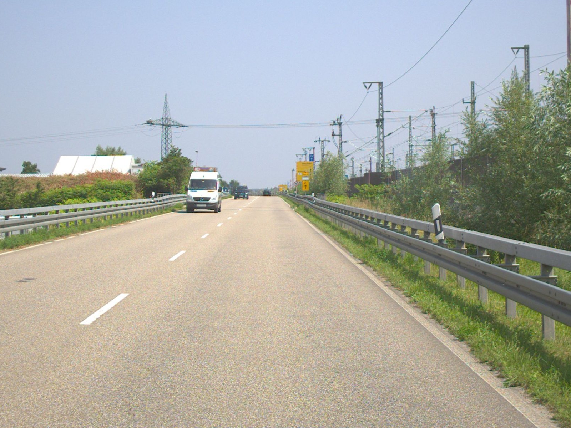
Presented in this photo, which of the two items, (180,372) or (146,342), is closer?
(180,372)

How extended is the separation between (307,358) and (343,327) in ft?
8.08

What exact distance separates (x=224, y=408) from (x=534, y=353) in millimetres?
3499

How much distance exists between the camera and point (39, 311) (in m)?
14.6

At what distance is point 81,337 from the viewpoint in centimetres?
1214

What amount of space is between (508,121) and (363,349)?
17959 millimetres

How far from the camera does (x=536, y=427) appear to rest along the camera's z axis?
25.7 feet

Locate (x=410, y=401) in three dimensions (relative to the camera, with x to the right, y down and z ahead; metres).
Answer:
(0.89, 1.33, 8.71)

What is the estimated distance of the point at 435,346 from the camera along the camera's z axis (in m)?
11.8

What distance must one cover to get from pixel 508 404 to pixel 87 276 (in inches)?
501

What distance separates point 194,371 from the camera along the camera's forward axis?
32.9 ft

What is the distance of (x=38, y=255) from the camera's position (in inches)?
1018

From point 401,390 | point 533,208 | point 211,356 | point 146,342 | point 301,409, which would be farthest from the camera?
point 533,208

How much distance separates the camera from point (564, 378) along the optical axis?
9323 mm

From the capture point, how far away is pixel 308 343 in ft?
39.1

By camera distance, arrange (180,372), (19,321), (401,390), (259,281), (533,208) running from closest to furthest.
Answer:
(401,390), (180,372), (19,321), (259,281), (533,208)

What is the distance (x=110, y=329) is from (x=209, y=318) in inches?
61.2

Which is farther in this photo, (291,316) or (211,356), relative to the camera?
(291,316)

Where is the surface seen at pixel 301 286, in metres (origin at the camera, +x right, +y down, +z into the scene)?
(0.24, 1.11, 18.96)

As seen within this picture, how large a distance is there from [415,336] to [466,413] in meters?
4.29

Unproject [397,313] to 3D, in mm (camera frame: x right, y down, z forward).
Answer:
(1366, 1208, 14981)

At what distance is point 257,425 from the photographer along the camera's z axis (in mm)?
7955

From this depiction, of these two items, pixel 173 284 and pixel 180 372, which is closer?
pixel 180 372
